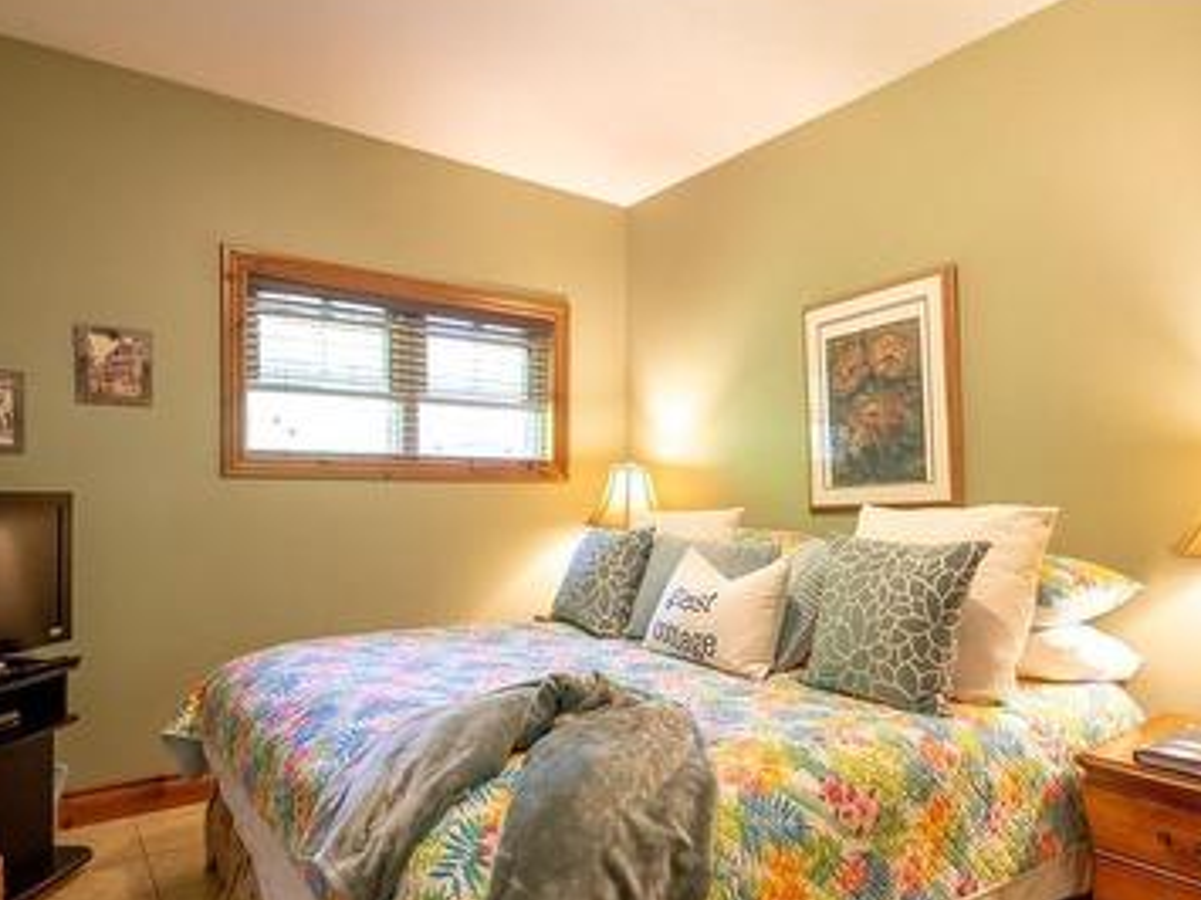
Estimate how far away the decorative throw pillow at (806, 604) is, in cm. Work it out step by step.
Opposite edges: (813, 538), (784, 672)
Physical span ≈ 37.7 cm
Apparent span = sqrt((813 - 784)^2 + (672 - 538)^2) = 137 px
Focal length ≈ 790 px
Distance = focal length * physical span / apparent span = 790 * 37.7 / 137 = 217.4 cm
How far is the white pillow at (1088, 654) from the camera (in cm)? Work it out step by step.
Opposite edges: (1022, 656), (1142, 657)
Physical span ≈ 30.6 cm
Apparent span = sqrt((1142 - 1022)^2 + (657 - 656)^2) = 120 px
Distance = focal length * physical span / apparent span = 790 * 30.6 / 120 = 201.4 cm
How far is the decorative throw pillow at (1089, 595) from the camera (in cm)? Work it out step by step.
Opposite edges: (1038, 589), (1142, 589)
Physical span ≈ 26.8 cm
Apparent span = 1142 - 1038 = 104 px
Distance = focal length * physical span / apparent span = 790 * 26.8 / 104 = 203.6 cm
